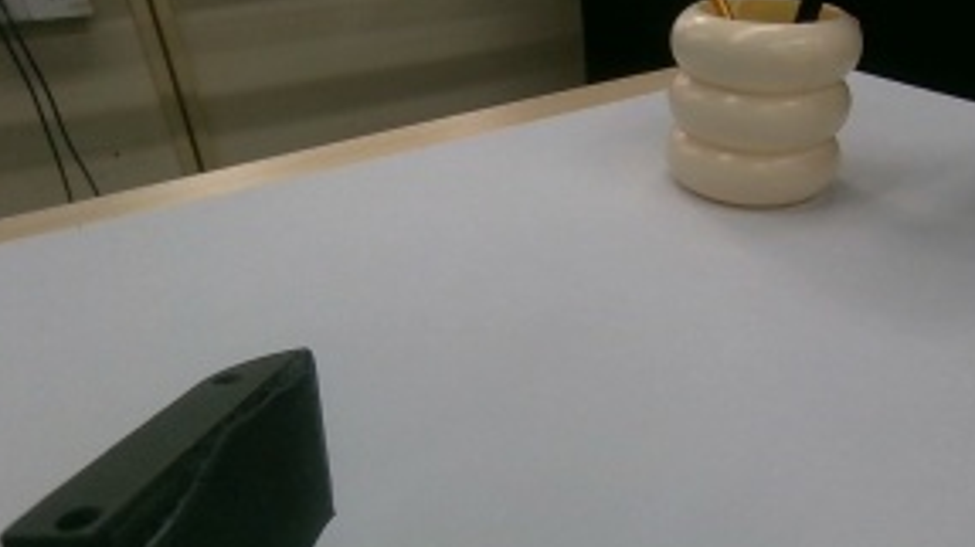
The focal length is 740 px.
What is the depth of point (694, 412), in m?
0.27
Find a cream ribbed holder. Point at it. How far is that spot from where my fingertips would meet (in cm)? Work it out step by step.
Where the fingertips would meet: pixel (664, 375), depth ≈ 11.4 cm
Cream ribbed holder: pixel (759, 86), depth ≈ 37.8 cm
Forward = object depth − fingertip depth = 37.8 − 11.4 = 26.4 cm
Right of the fingertips ≈ 7.1 cm
Down from the fingertips ≈ -13.1 cm
Distance = √(forward² + right² + down²) = √(26.4² + 7.1² + (-13.1)²) = 30.3 cm
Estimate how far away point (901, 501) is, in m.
0.24
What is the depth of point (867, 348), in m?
0.31
